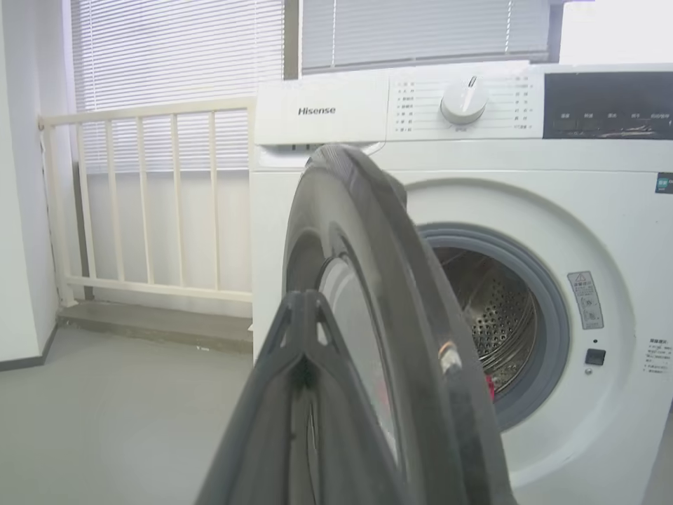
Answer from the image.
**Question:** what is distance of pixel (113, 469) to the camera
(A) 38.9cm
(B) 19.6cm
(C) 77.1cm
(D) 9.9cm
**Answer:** C

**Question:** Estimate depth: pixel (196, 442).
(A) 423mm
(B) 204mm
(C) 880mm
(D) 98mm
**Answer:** C

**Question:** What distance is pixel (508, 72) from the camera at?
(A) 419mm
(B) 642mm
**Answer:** A

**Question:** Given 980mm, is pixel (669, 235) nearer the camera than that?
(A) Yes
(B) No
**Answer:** A

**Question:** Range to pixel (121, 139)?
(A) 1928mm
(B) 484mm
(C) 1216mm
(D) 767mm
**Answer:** C

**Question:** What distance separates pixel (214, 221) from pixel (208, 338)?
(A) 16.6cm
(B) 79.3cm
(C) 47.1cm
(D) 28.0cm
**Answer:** C

